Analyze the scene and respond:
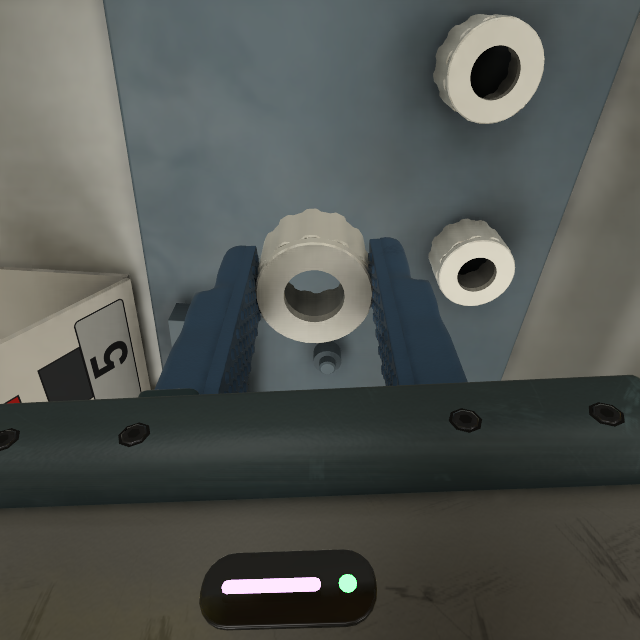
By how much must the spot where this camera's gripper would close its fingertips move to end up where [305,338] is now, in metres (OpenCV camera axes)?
(-0.003, 0.024, -0.006)

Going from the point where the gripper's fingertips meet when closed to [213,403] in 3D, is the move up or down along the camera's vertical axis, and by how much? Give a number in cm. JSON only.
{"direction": "down", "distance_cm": 3.2}

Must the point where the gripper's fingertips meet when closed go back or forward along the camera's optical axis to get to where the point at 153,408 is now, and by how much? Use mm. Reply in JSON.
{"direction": "back", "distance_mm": 86}

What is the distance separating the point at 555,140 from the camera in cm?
22.2

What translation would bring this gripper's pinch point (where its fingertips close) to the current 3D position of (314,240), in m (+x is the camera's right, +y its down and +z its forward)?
(0.000, -0.005, -0.024)

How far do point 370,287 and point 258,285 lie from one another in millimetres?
35

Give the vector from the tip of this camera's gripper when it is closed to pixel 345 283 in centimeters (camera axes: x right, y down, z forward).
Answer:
(1.0, 0.7, -1.8)

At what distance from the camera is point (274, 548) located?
2.18 inches

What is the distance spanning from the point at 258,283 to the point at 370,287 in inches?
1.36

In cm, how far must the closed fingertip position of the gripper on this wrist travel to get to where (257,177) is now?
9.2

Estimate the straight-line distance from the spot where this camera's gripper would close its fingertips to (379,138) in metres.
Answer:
0.094

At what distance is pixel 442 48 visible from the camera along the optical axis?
195 mm

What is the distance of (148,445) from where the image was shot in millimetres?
71

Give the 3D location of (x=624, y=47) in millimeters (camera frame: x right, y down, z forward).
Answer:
(129, -116, 201)

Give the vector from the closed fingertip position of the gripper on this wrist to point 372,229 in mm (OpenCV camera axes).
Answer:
(29, -29, 85)

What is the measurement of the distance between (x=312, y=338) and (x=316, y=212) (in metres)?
0.042

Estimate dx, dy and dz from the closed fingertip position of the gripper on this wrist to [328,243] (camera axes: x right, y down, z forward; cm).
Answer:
(0.4, -0.4, -2.4)

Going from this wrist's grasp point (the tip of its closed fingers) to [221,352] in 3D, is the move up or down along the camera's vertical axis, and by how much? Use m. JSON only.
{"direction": "down", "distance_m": 0.026}

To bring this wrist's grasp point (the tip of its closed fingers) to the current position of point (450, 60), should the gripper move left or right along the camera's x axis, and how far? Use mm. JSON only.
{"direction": "right", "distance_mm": 52}

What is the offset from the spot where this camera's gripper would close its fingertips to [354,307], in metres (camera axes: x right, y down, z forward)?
(0.013, 0.014, -0.013)
